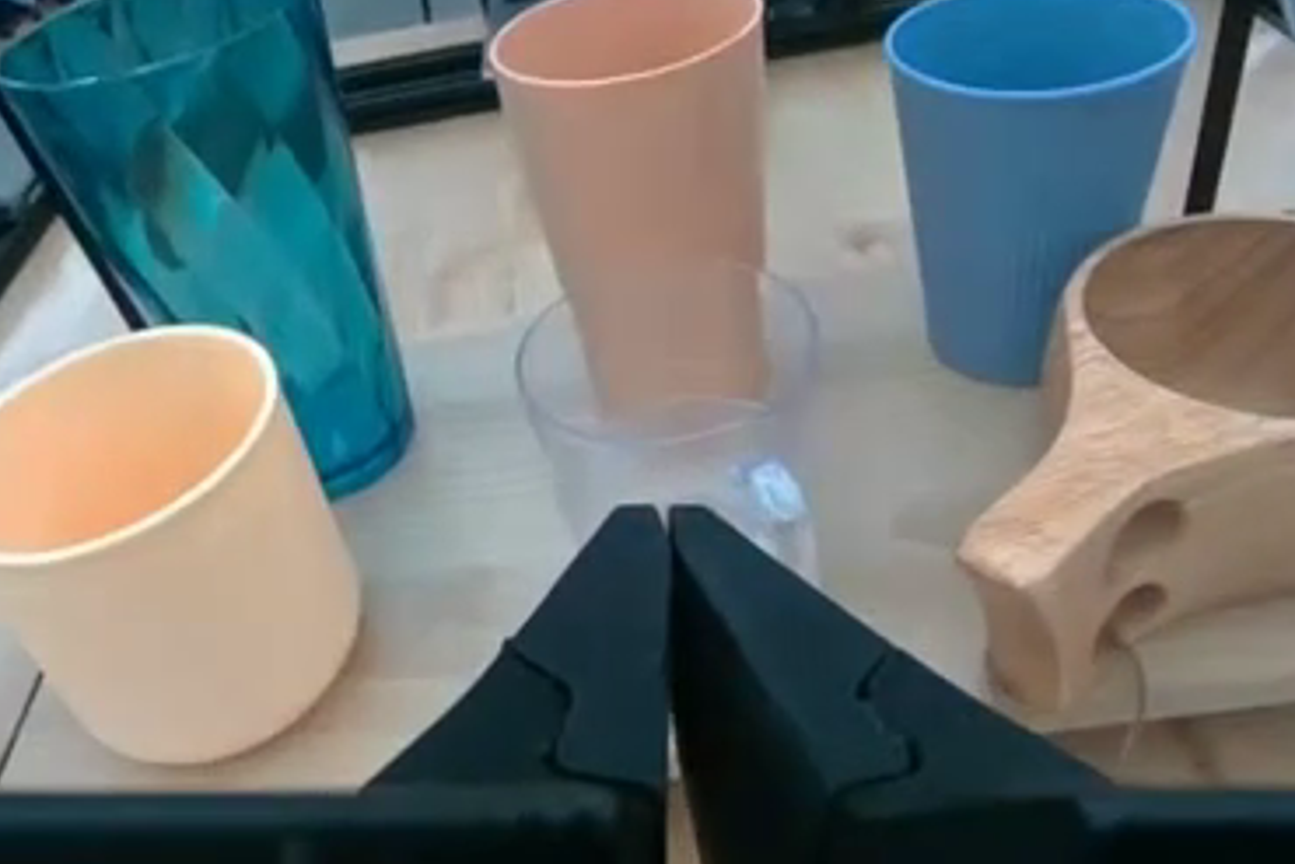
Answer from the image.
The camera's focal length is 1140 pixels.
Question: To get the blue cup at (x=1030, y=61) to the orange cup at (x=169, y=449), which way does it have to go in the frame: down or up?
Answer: down

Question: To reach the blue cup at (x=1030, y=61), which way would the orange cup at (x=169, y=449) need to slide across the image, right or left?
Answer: right

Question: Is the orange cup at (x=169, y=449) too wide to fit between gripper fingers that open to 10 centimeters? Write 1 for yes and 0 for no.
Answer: 0

